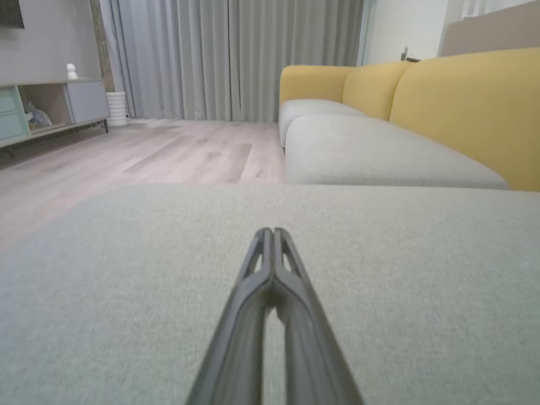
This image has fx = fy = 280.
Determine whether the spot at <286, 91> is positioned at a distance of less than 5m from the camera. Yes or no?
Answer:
Yes
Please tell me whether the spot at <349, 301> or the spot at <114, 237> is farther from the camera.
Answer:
The spot at <114, 237>, I'd say.
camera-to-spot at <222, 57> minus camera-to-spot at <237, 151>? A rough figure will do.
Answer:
1.1m, approximately.
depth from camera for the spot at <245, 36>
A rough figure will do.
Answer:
Somewhere near 3.2m.
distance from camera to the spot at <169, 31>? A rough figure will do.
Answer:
The depth is 3.2m.
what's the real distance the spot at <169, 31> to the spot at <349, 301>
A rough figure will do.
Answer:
About 3.8m, straight-line.
